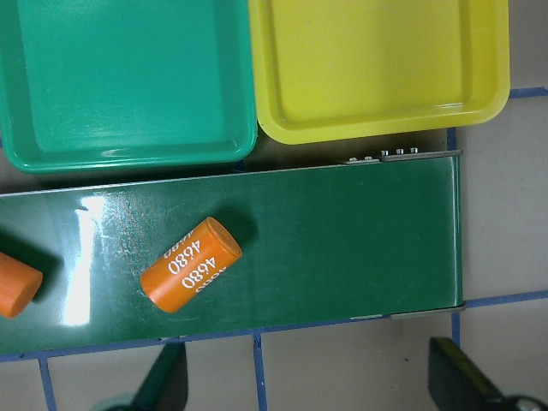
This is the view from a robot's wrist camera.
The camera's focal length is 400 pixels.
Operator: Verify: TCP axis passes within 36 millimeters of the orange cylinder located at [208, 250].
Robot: nope
